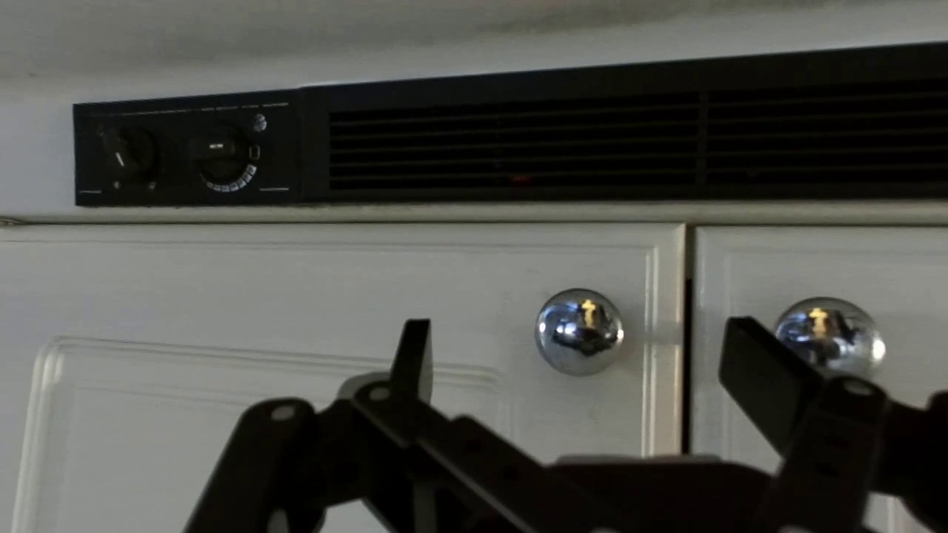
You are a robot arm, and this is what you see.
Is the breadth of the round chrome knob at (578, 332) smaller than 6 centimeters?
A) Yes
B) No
A
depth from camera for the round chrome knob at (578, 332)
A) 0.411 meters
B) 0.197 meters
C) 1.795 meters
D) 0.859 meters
B
